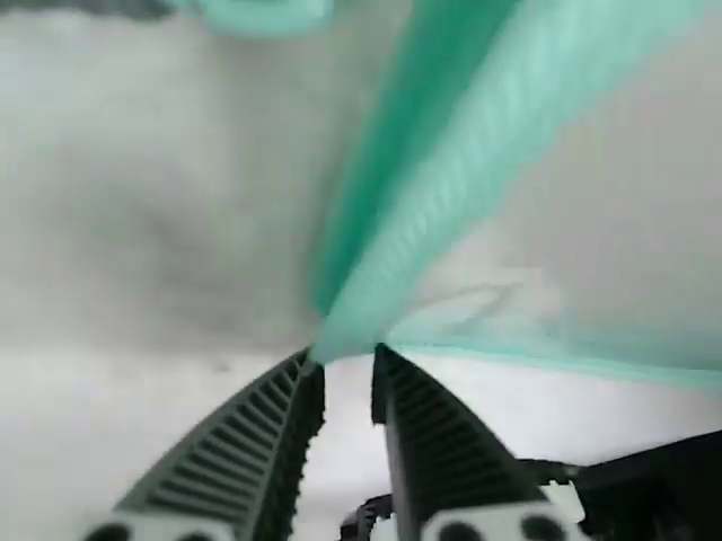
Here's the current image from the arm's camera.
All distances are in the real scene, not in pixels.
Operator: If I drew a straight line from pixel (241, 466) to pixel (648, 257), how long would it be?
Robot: 10.7 centimetres
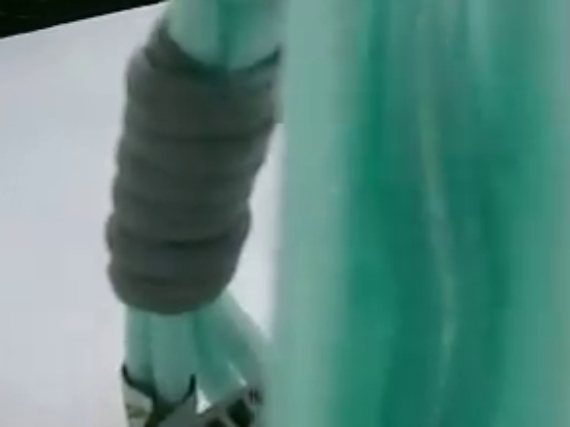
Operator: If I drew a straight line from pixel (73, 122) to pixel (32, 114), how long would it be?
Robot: 2.0 centimetres
